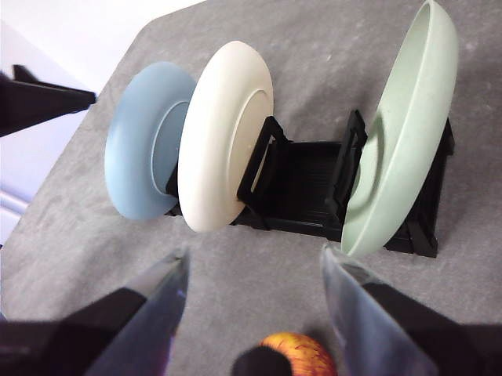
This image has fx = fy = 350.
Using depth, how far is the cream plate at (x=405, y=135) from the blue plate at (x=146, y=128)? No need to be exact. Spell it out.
twenty-seven centimetres
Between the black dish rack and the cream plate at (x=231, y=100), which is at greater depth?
the black dish rack
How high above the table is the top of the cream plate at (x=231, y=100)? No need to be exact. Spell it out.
nineteen centimetres
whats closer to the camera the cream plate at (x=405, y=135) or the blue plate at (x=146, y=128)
the cream plate
